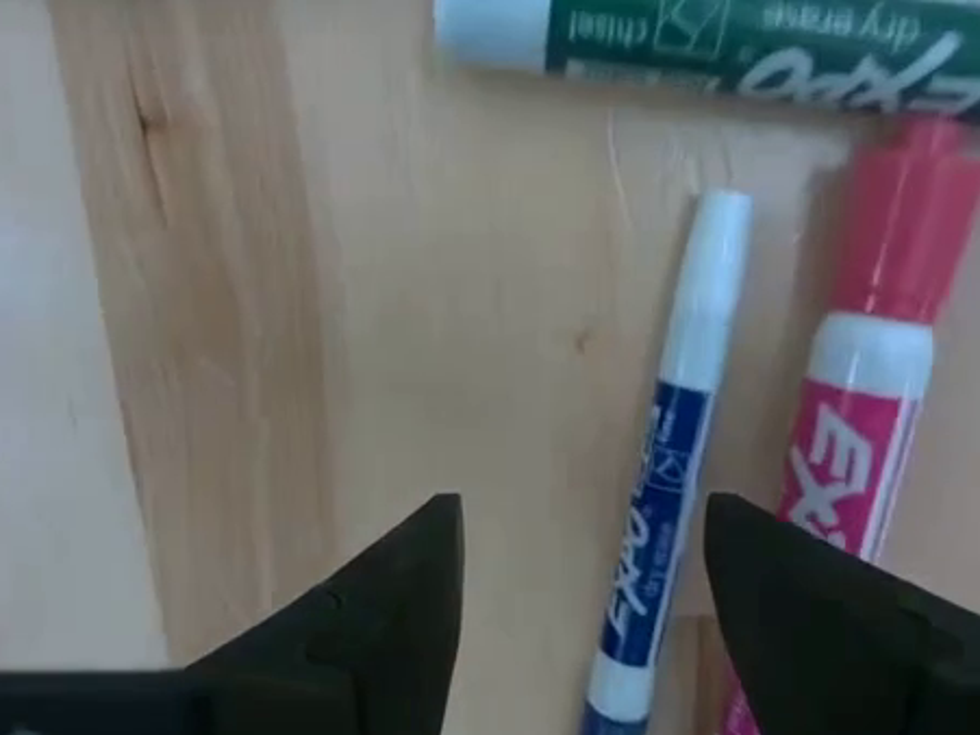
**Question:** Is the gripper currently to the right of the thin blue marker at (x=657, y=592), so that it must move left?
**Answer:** no

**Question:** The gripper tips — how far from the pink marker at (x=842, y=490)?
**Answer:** 39 mm

